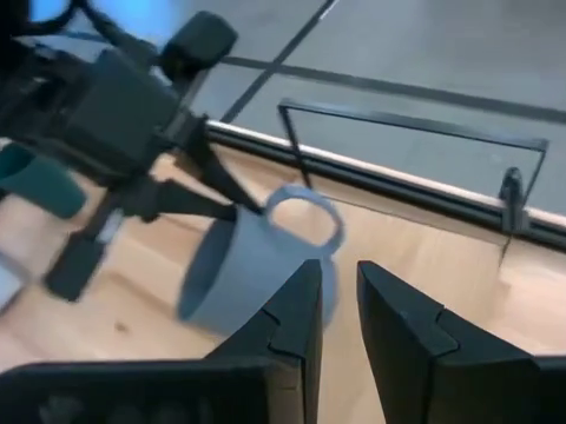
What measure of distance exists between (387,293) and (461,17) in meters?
2.359

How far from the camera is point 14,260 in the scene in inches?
22.51

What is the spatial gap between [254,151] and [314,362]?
50.5 cm

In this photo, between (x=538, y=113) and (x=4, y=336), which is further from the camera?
(x=538, y=113)

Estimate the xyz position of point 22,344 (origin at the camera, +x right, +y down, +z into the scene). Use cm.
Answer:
(-31.2, 16.0, 48.4)

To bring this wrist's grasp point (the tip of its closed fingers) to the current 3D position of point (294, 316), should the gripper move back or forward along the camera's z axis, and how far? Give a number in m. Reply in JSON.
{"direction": "back", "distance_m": 0.037}

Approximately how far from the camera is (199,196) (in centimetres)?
24.6

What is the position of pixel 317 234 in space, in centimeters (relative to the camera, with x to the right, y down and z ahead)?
(3.8, 2.4, 40.5)

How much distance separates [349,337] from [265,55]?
2.184 m

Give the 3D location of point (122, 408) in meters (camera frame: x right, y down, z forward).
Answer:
(-0.015, 0.018, 0.036)

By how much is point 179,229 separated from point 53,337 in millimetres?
192

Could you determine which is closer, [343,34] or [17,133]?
[17,133]

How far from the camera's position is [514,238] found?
0.379 metres

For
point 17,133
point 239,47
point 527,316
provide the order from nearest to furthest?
point 17,133, point 527,316, point 239,47

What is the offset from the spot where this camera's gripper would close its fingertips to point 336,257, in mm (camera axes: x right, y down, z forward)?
(36, 27, 275)

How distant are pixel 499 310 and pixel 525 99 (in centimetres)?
156.4

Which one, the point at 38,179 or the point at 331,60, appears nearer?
the point at 38,179

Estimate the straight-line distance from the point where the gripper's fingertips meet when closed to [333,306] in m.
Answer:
0.156

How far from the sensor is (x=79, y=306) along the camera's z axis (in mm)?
493

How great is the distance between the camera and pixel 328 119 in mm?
1802

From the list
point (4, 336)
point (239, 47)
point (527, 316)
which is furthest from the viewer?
point (239, 47)

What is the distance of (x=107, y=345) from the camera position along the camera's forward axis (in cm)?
45.0

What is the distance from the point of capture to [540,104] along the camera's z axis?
1513 millimetres

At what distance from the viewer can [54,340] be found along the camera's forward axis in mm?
474

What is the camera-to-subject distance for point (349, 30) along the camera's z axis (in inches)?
85.75

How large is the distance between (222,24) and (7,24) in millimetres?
109

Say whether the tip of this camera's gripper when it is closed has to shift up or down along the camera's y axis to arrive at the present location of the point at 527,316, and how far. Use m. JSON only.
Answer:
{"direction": "down", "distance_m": 0.079}
